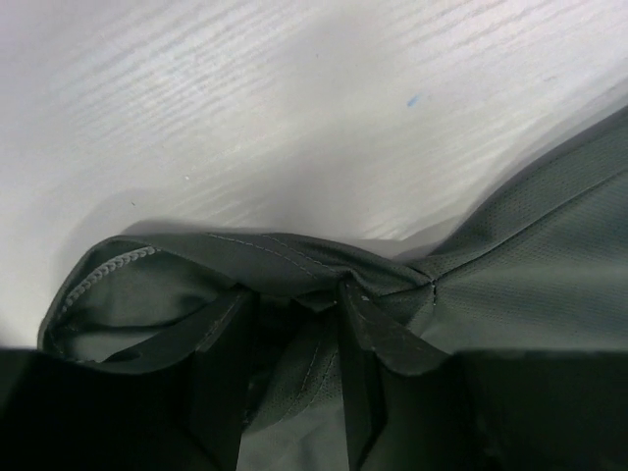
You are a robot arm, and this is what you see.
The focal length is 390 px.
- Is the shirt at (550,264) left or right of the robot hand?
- right
